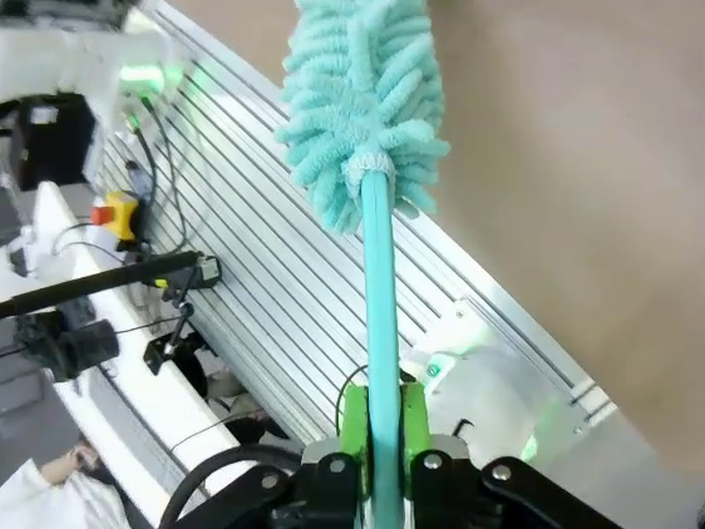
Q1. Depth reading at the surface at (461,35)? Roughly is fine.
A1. 34 centimetres.

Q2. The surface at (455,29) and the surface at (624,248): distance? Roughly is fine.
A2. 23 centimetres.

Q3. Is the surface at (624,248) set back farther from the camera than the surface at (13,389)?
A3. No.

